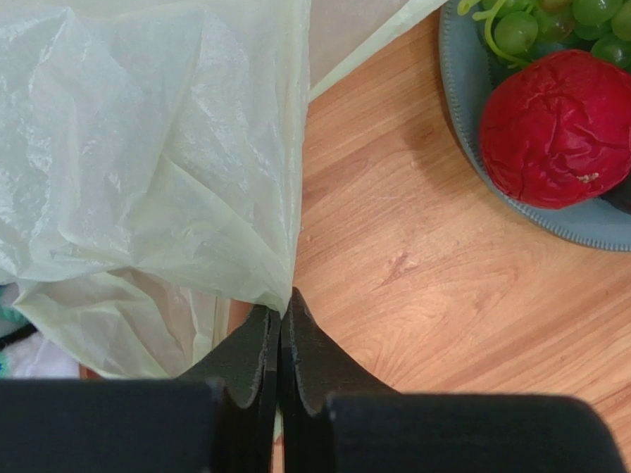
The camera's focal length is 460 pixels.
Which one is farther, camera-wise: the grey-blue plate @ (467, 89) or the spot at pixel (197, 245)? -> grey-blue plate @ (467, 89)
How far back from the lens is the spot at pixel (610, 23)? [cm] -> 22.1
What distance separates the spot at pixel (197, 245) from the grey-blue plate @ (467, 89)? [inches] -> 7.0
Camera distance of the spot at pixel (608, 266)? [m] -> 0.280
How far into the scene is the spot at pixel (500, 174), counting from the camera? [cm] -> 21.0
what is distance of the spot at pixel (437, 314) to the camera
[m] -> 0.268
